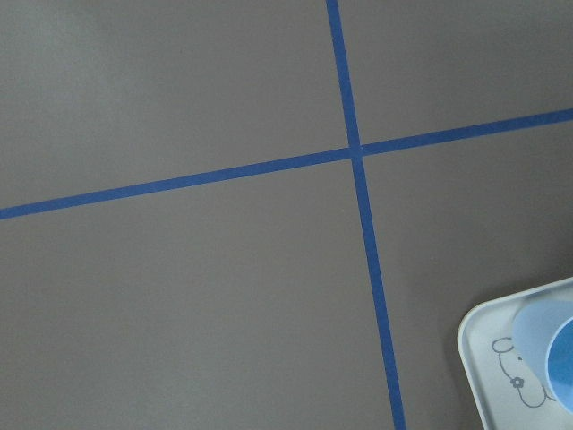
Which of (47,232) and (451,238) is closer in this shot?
(451,238)

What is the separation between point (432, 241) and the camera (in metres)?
0.362

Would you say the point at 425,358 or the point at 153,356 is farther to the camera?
the point at 153,356

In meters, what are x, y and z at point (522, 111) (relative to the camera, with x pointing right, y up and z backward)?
(0.201, 0.091, -0.355)

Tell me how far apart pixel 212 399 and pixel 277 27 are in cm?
34.7

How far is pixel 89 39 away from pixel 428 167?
344mm

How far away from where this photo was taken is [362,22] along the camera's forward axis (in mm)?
373

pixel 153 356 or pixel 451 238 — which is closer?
pixel 451 238

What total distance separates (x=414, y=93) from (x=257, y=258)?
0.203 m

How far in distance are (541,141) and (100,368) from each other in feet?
1.467

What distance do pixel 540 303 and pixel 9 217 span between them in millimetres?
494

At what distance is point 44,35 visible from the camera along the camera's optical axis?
1.346 ft

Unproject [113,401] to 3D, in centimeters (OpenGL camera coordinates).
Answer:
(-16.5, -17.5, -39.4)

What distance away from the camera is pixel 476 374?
1.160 feet

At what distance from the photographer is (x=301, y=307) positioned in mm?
375

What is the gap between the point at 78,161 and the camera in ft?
1.322

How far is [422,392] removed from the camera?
36.0 cm

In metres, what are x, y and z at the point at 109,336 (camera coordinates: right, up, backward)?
(-0.168, -0.113, -0.395)

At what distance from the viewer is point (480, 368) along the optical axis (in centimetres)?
35.3

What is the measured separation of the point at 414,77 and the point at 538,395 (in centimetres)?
29.0

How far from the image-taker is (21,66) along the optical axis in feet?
1.355
